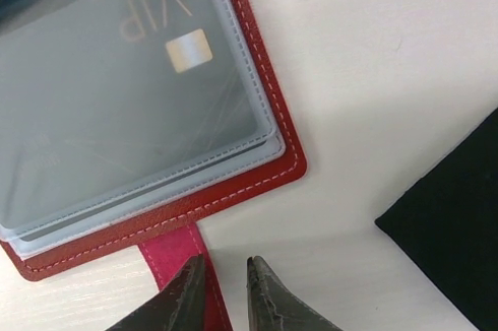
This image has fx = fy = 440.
[request] To push the gold chip at pixel (188, 50) closer to the grey VIP credit card at pixel (98, 101), which way in the camera image should the gripper shove it, left or right?
[reply] Left.
[request] Measuring how far the grey VIP credit card at pixel (98, 101) is from the gold chip at pixel (188, 50), with the tape's end hooked on the grey VIP credit card at pixel (98, 101), which way does the tape run across the photo: left or right?
[reply] Right.
[request] Is the part of the card holder at pixel (83, 218) lost if only the left half of the frame is kept?
[reply] No.
[request] If you were aiming the camera, would you swing it right or left to put the card holder at pixel (83, 218) dead centre?
[reply] Left.
